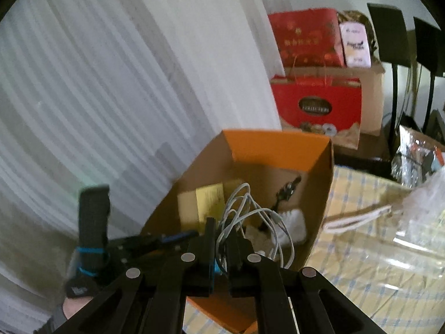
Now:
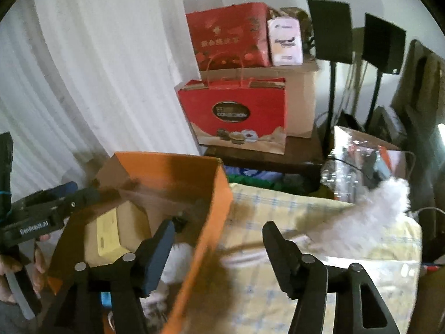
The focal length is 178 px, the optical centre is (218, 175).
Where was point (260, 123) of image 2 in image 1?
[339, 119]
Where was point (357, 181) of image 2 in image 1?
[417, 177]
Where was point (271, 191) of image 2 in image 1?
[360, 172]
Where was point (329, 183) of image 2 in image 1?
[397, 176]
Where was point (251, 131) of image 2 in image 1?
[331, 125]
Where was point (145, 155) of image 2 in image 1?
[260, 132]
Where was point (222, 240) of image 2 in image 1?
[326, 209]
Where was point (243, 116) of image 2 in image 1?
[325, 111]
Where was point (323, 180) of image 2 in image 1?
[392, 173]
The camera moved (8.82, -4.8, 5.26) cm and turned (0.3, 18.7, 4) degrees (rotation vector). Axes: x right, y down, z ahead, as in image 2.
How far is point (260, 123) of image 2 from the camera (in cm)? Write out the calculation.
Same point in image 1: (339, 119)
Lens distortion: too large to triangulate
Estimated depth ≈ 50.3 cm
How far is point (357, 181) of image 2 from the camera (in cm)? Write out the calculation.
Same point in image 1: (417, 177)
Lens distortion: too large to triangulate
Estimated depth ≈ 40.4 cm
